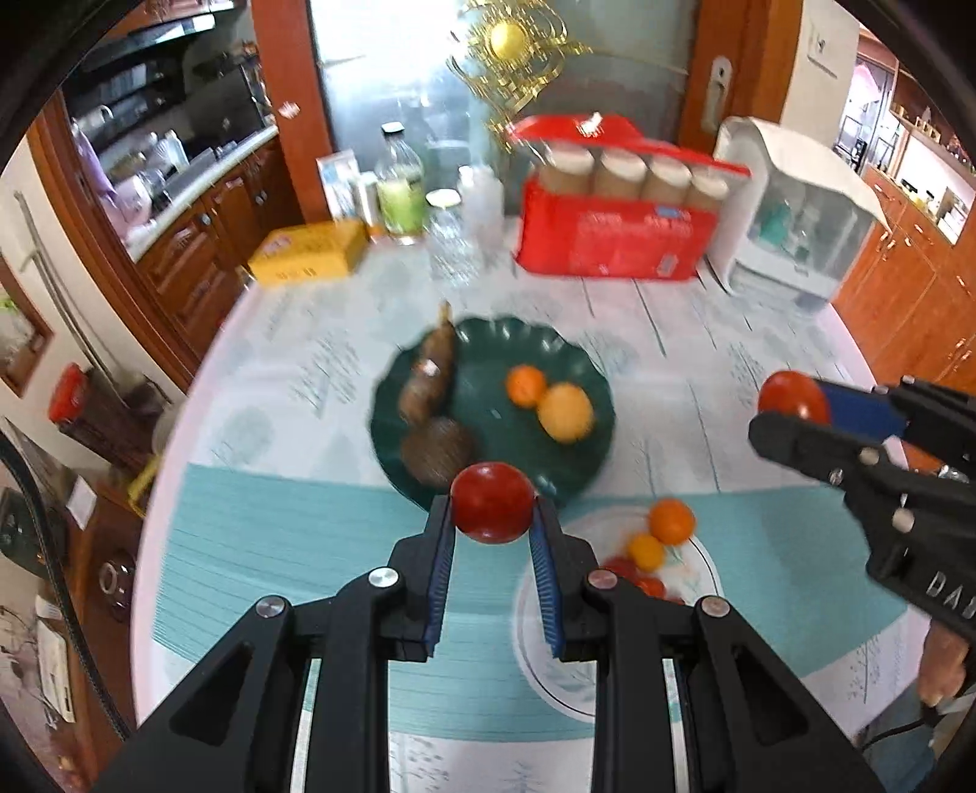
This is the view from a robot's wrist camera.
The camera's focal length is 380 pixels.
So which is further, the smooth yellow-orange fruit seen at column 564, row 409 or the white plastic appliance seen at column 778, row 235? the white plastic appliance
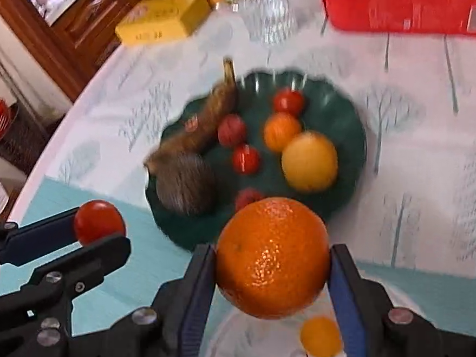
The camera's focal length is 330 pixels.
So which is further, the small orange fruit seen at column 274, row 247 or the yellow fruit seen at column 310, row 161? the yellow fruit
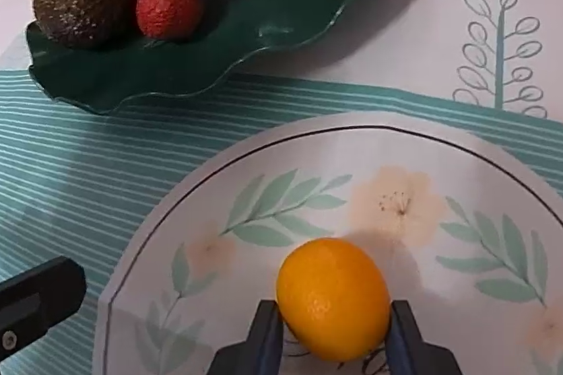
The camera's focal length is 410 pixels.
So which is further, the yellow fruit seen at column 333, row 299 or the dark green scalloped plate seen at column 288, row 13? the dark green scalloped plate
